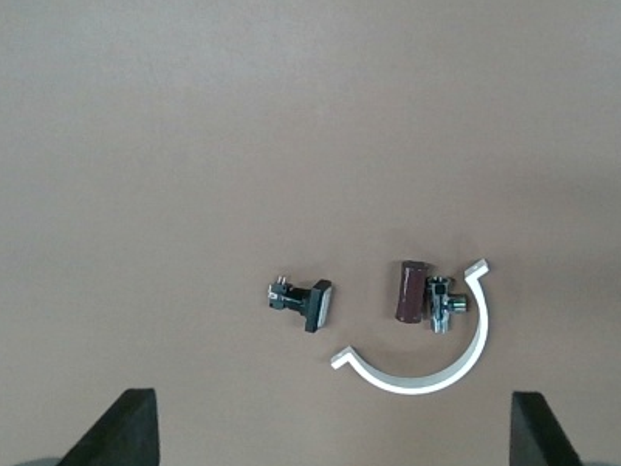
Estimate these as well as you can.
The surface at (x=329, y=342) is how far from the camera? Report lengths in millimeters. around 674 millimeters
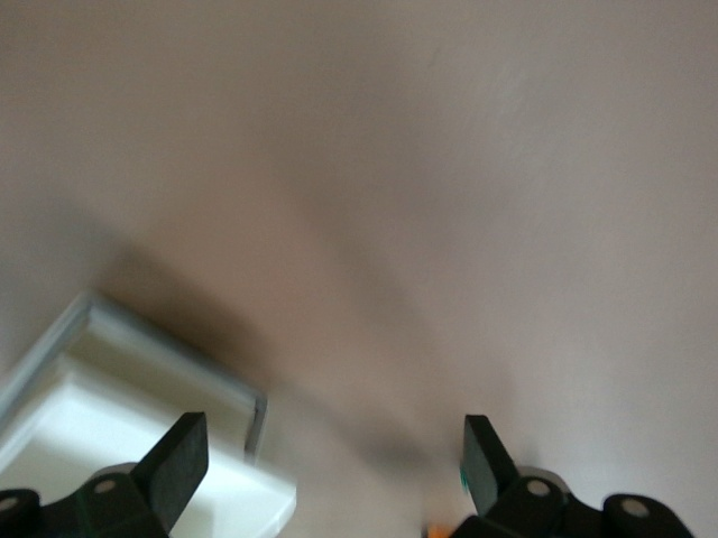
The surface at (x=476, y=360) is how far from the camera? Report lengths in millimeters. around 510 millimeters
